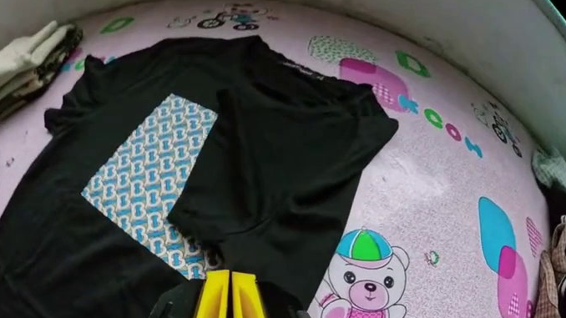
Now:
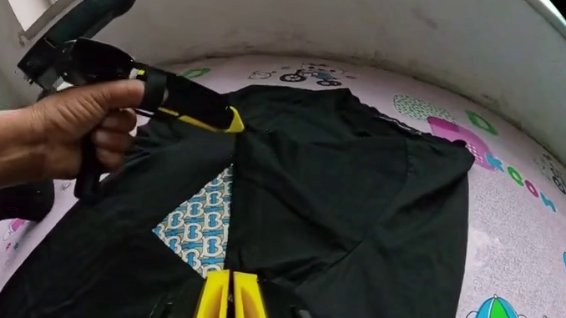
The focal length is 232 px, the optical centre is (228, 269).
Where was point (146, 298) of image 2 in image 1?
[83, 246]
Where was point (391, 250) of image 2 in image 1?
[255, 191]
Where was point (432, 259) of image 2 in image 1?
[294, 197]
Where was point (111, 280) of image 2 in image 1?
[58, 238]
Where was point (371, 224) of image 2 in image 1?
[242, 170]
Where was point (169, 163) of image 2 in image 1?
[90, 131]
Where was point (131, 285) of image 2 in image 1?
[72, 238]
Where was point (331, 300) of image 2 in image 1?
[203, 233]
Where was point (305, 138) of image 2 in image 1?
[204, 93]
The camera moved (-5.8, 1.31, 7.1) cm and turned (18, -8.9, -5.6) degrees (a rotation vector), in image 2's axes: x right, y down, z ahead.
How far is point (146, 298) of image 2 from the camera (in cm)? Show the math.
In image 1: (83, 246)
Lens distortion: too large to triangulate
Depth by eye: about 17.8 cm
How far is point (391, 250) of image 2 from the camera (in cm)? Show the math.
In image 1: (255, 191)
Lens distortion: too large to triangulate
Depth by eye: about 15.0 cm
